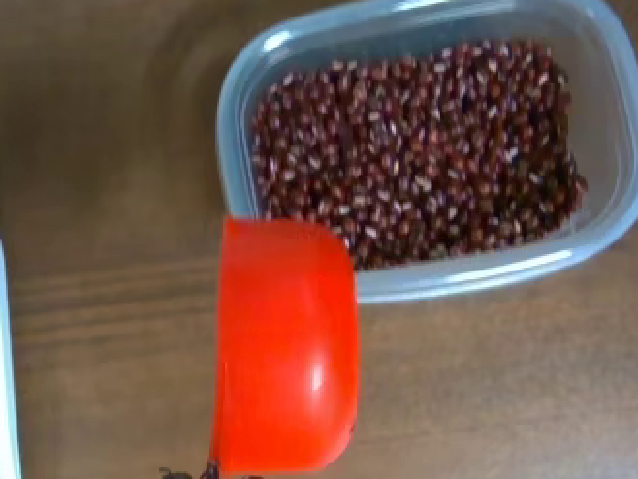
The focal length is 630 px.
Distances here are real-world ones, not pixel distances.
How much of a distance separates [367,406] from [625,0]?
242 millimetres

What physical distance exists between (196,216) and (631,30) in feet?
0.778

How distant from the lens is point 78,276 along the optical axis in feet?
1.040

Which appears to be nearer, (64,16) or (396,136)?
(396,136)

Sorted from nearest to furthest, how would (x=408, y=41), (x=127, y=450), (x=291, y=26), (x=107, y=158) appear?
(x=291, y=26)
(x=408, y=41)
(x=127, y=450)
(x=107, y=158)

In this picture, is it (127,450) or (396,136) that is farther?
(127,450)

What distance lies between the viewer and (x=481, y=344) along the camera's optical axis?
0.315 meters

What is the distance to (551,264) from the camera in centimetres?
24.9

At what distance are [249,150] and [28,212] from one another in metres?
0.141

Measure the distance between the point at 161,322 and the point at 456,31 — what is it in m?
0.192

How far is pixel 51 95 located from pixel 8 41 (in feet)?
0.142

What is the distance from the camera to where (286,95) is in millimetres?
277

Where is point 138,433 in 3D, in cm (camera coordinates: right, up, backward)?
(-9.1, -9.8, -30.4)

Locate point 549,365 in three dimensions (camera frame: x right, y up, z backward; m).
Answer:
(0.108, -0.060, -0.314)

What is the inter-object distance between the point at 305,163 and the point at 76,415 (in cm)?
17.3

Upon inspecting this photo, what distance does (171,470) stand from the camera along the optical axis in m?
0.301

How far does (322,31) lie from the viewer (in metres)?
0.263

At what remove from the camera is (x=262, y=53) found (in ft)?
0.850

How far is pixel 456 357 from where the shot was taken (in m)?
0.313

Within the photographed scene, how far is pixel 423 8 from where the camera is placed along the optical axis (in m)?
0.267

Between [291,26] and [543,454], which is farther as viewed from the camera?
[543,454]

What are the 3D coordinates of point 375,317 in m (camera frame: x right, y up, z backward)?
(0.026, -0.039, -0.316)

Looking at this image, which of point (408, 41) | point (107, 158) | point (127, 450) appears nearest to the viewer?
point (408, 41)
